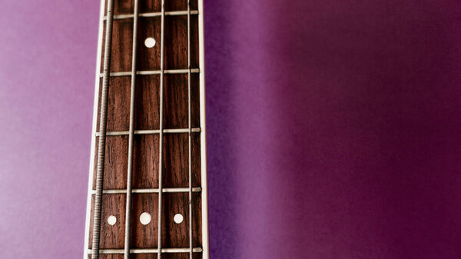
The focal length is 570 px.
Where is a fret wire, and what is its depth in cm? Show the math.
Position in the image: (149, 250)
Endpoints: (87, 250), (201, 250)
Span in pixels = 201 - 87 = 114 px
Physical span: about 5.6 cm
Depth = focal length * physical span / span in pixels = 570 * 5.6 / 114 = 28.0 cm
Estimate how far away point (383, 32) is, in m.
0.329
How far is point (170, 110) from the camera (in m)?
0.296
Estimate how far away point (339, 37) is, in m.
0.330
